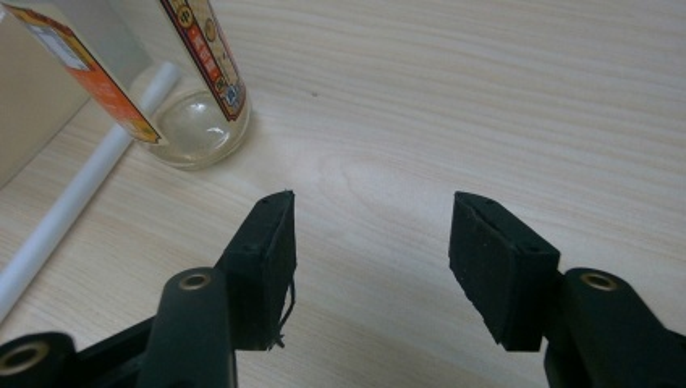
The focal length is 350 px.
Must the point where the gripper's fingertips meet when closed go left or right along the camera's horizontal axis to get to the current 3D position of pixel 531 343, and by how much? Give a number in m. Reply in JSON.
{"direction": "right", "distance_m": 0.031}

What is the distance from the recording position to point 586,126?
18.3cm

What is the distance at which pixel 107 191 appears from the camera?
0.186m

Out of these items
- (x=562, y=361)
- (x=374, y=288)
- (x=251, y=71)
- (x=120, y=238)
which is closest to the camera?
(x=562, y=361)

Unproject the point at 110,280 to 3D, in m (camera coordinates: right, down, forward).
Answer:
(-0.107, 0.040, 0.162)

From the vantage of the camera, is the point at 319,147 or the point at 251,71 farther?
the point at 251,71

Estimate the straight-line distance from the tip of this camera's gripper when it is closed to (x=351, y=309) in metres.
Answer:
0.056

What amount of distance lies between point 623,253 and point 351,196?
122 mm

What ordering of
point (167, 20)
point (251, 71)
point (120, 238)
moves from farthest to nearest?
1. point (251, 71)
2. point (120, 238)
3. point (167, 20)

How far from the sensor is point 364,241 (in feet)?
0.531

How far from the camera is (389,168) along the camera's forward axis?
0.179 meters

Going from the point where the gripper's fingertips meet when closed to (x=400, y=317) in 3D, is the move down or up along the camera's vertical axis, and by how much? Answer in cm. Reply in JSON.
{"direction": "down", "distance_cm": 4.5}

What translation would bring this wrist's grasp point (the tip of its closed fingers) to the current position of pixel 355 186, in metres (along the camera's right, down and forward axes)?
(-0.002, -0.010, 0.063)

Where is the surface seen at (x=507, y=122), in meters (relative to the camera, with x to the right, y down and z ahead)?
(0.089, -0.038, 0.188)

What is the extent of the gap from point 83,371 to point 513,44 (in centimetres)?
24.9

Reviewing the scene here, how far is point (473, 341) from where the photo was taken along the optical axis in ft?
0.456

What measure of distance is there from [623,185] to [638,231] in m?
0.024

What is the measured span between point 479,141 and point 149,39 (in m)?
0.229

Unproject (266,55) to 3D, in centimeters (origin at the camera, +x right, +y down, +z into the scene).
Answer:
(-4.9, -8.9, 22.6)

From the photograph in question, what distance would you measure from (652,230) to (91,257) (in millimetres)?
260

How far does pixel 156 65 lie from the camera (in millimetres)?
229

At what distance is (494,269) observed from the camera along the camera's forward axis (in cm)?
7.6

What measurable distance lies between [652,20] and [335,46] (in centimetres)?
19.8

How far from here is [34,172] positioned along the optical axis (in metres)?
0.196

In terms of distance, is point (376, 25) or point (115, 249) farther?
point (376, 25)

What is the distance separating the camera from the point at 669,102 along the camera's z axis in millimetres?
187

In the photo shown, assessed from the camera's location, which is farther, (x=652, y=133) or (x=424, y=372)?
(x=652, y=133)
